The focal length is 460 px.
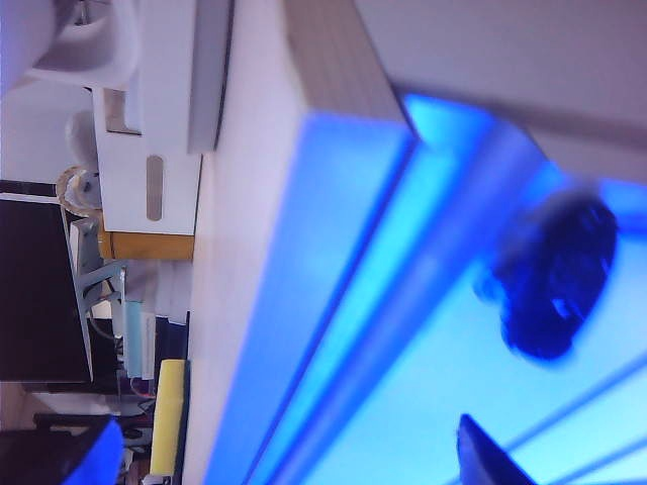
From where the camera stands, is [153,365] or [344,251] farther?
[153,365]

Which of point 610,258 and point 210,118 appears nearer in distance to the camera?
point 610,258

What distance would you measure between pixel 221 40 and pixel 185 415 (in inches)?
14.76

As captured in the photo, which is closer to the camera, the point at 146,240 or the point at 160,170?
the point at 160,170

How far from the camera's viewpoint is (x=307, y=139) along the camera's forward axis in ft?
0.317

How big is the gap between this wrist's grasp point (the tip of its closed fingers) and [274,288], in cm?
4.4

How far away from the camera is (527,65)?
13.9 cm

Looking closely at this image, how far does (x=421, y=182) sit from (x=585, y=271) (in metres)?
0.058

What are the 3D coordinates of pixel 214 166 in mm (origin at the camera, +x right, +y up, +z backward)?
(-87, 57, -349)

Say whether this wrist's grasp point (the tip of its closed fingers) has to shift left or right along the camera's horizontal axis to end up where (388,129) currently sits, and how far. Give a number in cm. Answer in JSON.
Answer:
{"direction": "right", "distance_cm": 2.1}

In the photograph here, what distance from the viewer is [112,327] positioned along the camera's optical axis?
1172 mm

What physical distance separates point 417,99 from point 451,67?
0.062 feet

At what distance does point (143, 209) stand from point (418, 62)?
59.1 centimetres

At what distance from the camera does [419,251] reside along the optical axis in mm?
133

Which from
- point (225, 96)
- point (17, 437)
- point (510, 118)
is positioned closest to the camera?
point (510, 118)

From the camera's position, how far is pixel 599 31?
6.16 inches

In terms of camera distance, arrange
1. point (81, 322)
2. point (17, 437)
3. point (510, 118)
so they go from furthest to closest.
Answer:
1. point (17, 437)
2. point (81, 322)
3. point (510, 118)

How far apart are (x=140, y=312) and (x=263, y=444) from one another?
590 millimetres

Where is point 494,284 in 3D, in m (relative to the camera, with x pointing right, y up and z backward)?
(0.053, -0.014, -0.147)

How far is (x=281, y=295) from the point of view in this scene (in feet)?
0.444

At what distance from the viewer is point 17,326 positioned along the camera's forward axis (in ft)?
2.681

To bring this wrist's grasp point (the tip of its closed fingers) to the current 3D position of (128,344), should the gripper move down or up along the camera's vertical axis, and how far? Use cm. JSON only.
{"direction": "down", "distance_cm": 14.8}

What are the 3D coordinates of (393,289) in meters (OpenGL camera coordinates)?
(0.020, -0.015, -0.145)

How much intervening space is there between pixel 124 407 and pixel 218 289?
146.5cm

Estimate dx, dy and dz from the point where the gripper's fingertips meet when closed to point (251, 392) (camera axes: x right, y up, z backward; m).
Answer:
(-0.022, -0.022, -0.085)

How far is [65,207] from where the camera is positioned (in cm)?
63.1

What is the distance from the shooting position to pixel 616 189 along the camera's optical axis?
0.392 feet
